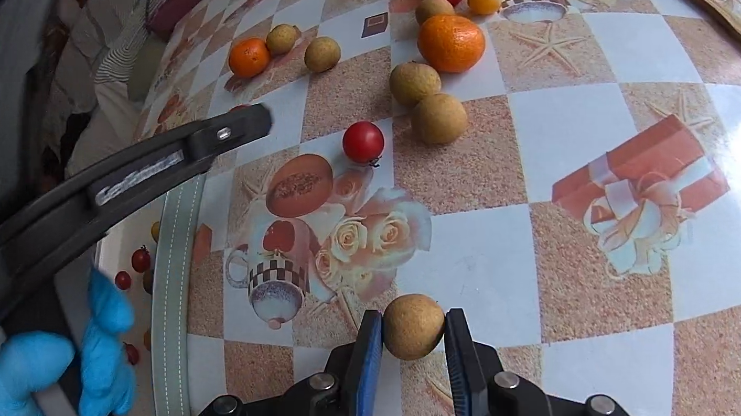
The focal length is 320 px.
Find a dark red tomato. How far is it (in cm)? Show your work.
Position in the image: (362, 138)
Edge pixels: (342, 142), (384, 142)
Size in pixels = 384 - 342 = 42 px
Actual size ≈ 2.2 cm
Depth = focal length × actual size / size in pixels = 320 × 2.2 / 42 = 16.8 cm
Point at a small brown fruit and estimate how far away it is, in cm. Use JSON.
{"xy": [321, 55], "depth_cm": 18.4}
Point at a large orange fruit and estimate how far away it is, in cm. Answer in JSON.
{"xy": [450, 41], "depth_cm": 14.4}
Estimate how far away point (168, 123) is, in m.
0.290
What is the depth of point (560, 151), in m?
0.141
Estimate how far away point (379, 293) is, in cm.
15.7
